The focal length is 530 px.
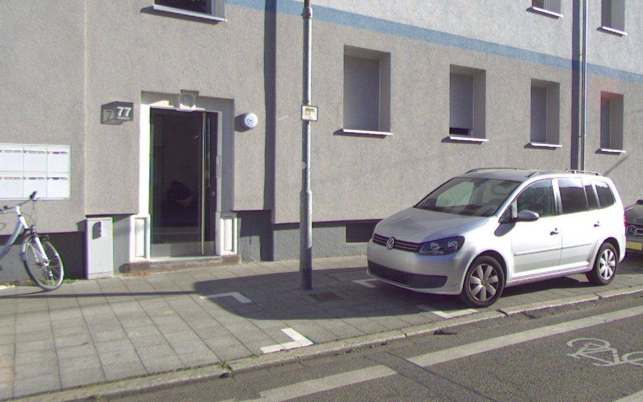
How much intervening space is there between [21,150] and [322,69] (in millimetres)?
4635

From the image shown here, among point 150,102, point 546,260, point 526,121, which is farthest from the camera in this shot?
point 526,121

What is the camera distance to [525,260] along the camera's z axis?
6.61 metres

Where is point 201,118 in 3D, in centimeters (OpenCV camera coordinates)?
(-191, -128, 860)

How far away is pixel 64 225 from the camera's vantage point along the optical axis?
24.1 ft

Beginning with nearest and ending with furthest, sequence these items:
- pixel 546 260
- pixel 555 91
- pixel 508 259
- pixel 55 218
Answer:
pixel 508 259, pixel 546 260, pixel 55 218, pixel 555 91

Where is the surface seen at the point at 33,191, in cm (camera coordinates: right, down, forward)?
(-354, -11, 682)

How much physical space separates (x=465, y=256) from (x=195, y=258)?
424 centimetres

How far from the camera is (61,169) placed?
730 cm

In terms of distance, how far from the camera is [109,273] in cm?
761

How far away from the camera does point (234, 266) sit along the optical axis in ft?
27.4

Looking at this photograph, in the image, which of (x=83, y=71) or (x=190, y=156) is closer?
(x=83, y=71)

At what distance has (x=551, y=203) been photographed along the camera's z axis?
7079 millimetres

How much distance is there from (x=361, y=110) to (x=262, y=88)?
2.16 metres

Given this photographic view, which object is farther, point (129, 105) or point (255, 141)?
point (255, 141)

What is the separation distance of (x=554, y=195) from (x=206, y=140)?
5223 mm

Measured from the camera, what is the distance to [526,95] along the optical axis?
11625mm

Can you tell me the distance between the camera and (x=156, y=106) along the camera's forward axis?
823cm

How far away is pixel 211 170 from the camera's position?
867 centimetres

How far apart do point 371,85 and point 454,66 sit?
221 centimetres

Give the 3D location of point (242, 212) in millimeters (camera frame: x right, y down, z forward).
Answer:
(-1274, 166, 8716)

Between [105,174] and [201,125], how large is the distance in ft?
5.49

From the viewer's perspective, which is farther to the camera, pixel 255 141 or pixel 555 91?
pixel 555 91
